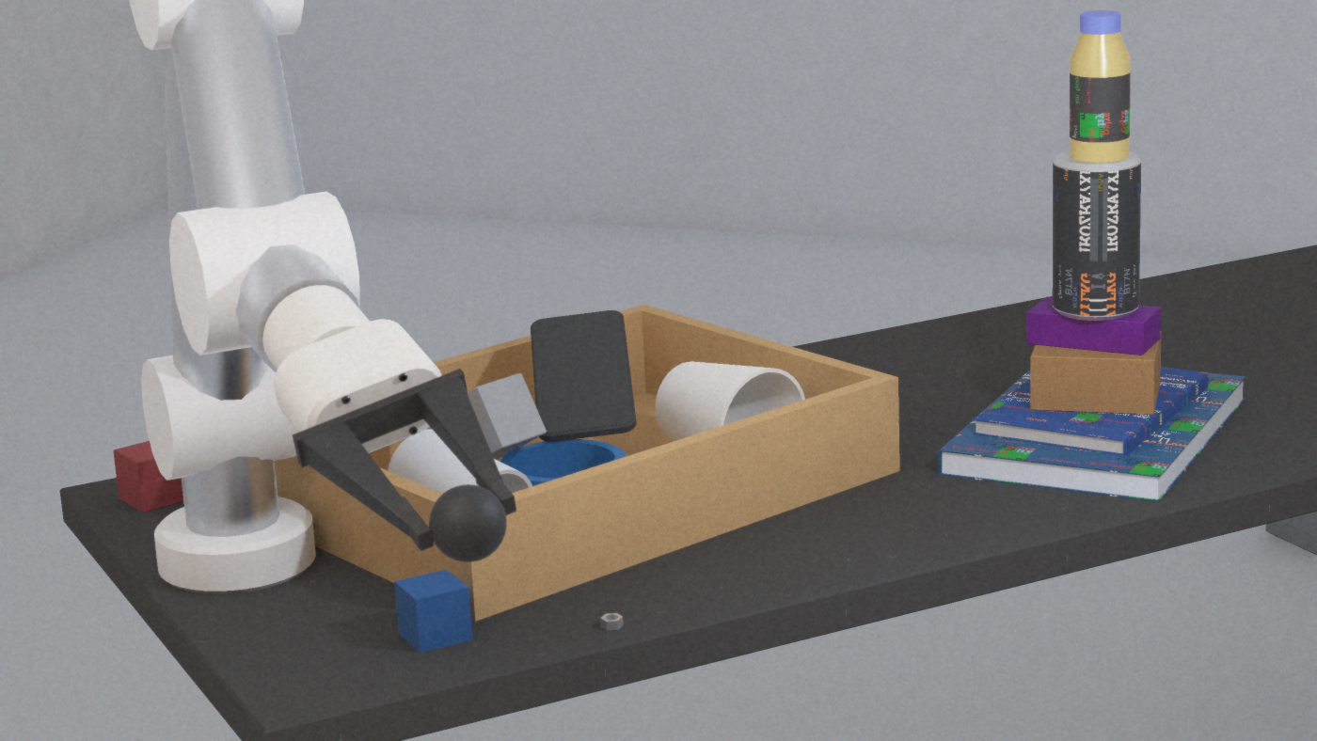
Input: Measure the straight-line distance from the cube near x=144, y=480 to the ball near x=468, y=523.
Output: Straight-line distance, the cube near x=144, y=480 to the ball near x=468, y=523: 0.69 meters.
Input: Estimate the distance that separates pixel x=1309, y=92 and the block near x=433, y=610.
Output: The distance of pixel x=1309, y=92 from the block near x=433, y=610 is about 3.71 meters.
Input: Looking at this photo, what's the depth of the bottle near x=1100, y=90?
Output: The bottle near x=1100, y=90 appears at a camera distance of 1.86 meters.
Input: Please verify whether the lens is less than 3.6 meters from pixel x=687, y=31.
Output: no
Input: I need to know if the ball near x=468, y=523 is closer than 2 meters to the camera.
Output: yes
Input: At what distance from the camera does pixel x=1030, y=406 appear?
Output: Pixel x=1030, y=406 is at a depth of 1.93 meters.
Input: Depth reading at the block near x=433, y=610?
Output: In camera coordinates, the block near x=433, y=610 has a depth of 1.62 meters.
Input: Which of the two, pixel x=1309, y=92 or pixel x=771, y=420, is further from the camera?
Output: When pixel x=1309, y=92 and pixel x=771, y=420 are compared by camera distance, the farther is pixel x=1309, y=92.
